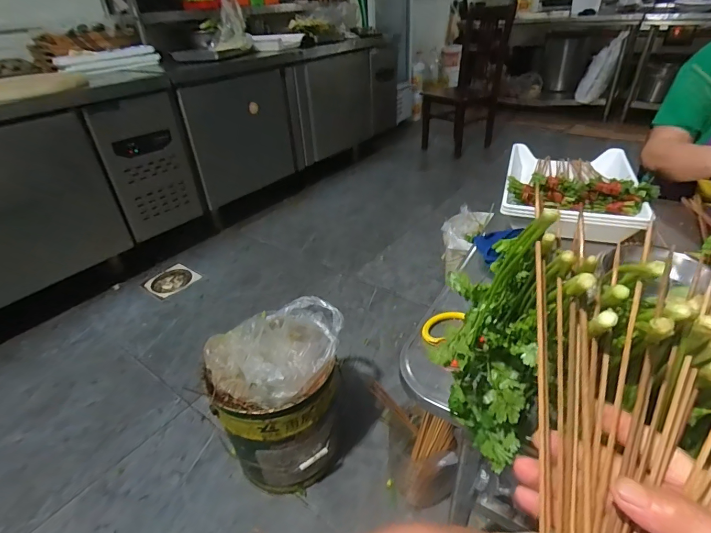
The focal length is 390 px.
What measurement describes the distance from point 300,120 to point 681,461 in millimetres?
2263

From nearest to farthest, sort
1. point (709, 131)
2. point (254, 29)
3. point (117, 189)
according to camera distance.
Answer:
point (709, 131), point (117, 189), point (254, 29)

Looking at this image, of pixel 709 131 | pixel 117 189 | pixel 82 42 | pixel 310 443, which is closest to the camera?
pixel 310 443

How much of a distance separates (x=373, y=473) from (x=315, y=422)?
252 millimetres

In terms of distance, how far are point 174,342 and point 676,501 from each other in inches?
59.18

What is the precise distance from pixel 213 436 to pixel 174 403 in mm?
180

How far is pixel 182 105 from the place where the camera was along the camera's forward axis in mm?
1607

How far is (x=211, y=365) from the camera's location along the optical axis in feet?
2.81

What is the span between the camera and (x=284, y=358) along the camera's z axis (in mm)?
841

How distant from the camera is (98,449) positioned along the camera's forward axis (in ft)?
3.40

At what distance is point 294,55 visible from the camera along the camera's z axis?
2023 mm

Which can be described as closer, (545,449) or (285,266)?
(545,449)

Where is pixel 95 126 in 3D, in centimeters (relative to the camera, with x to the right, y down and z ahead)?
(-85.1, -45.6, 127.1)

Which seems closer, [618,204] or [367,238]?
[618,204]

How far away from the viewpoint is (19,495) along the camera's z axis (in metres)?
0.94

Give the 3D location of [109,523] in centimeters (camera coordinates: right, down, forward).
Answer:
(-56.0, 58.7, 88.7)

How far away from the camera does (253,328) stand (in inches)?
33.06

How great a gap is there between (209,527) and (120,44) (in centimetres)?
202.2

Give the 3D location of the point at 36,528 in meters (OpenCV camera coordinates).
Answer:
(-0.717, 0.590, 0.876)

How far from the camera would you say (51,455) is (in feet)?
3.36

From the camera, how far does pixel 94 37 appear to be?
167.4 cm

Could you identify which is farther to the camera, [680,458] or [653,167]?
[653,167]

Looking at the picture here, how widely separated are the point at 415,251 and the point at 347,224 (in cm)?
46.2
